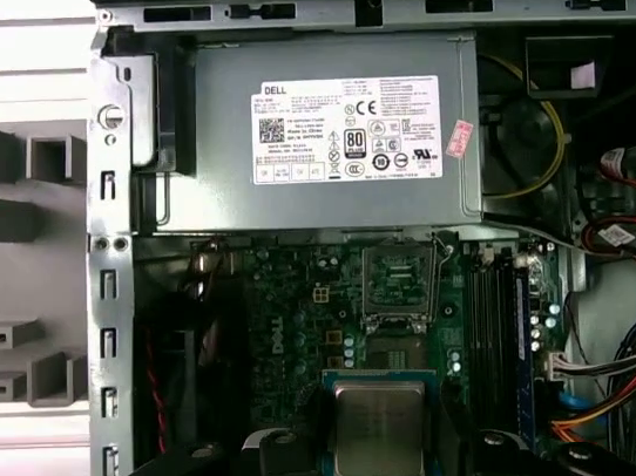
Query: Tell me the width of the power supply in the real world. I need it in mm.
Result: 107
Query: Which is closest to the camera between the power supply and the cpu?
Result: cpu
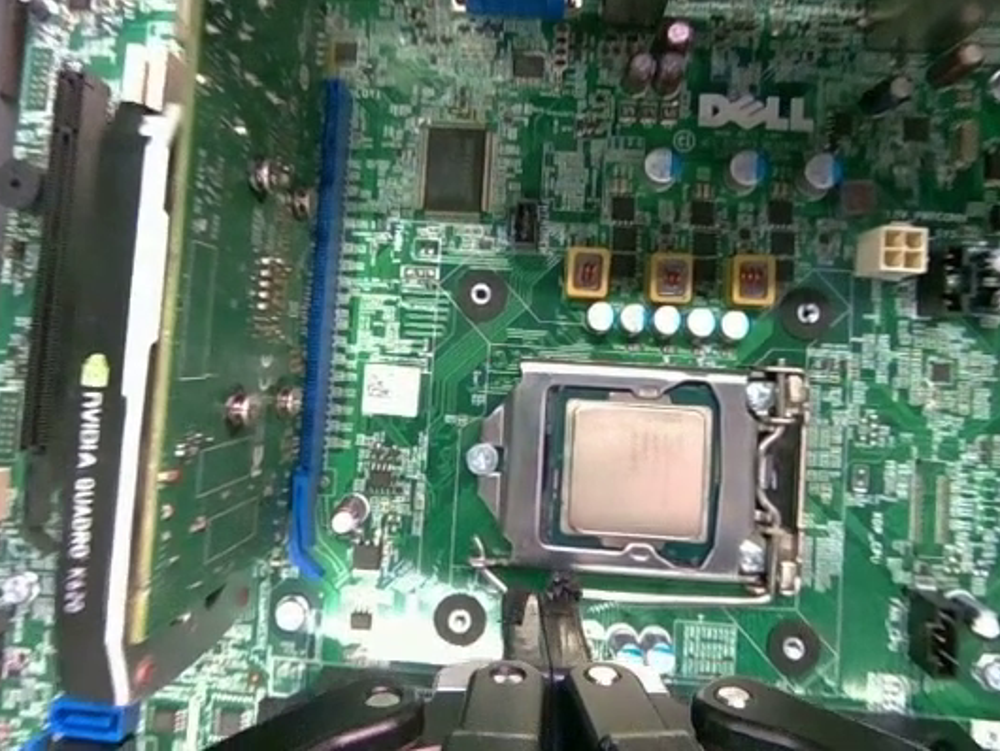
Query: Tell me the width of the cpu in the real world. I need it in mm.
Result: 32
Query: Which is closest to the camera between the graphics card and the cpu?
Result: graphics card
